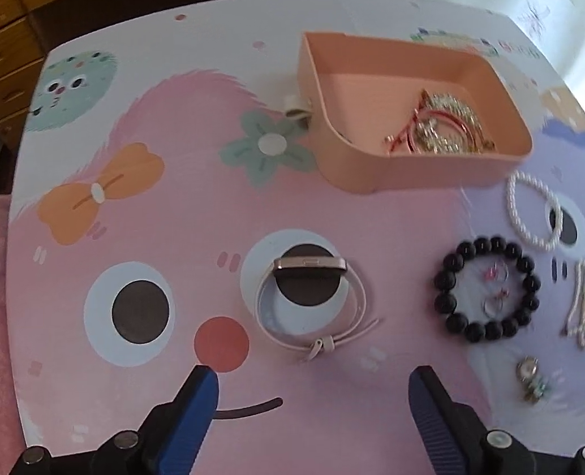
> What's the camera depth reading for the surface at column 580, row 184 (inches)? Return JSON.
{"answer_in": 11.0}
> For this image, determine the depth of the surface at column 147, row 444. Give it in inches. Return JSON.
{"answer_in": 2.7}
> Say how far the surface at column 199, row 331 is from the surface at column 147, row 444. Give it in inches. Return JSON.
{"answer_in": 5.5}
